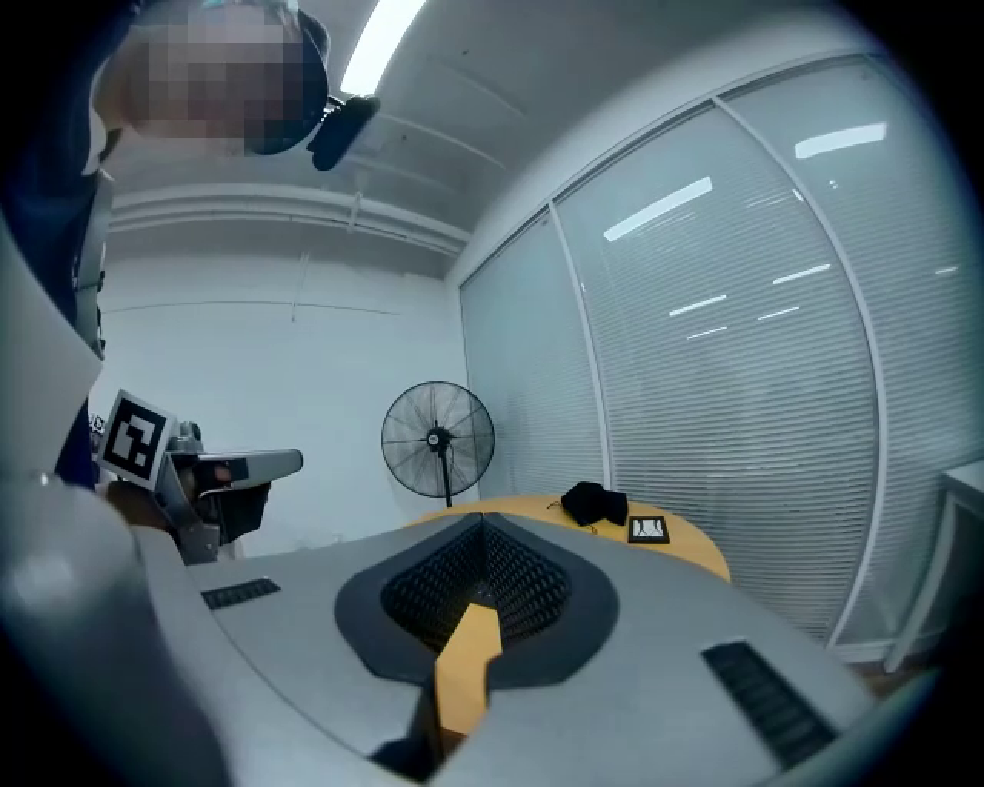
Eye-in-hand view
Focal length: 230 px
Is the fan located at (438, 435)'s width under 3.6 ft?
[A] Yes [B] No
[A]
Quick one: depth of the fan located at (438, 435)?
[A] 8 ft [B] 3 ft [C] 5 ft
[C]
